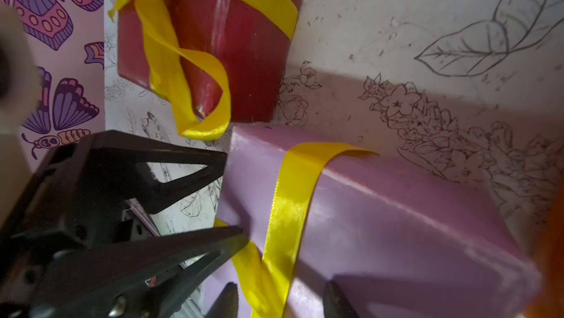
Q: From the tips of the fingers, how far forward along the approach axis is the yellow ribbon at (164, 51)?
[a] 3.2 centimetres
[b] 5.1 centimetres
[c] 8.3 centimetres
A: c
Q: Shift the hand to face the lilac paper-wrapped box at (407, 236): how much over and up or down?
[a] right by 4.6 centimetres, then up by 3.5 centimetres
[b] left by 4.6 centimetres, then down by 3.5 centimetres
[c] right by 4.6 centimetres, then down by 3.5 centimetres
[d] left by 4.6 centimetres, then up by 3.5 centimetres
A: a
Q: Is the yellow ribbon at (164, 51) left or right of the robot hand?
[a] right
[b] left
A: b
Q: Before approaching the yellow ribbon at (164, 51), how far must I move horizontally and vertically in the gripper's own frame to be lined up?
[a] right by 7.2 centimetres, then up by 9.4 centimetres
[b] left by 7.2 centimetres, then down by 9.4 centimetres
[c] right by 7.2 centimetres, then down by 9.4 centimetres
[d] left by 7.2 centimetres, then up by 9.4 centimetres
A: d
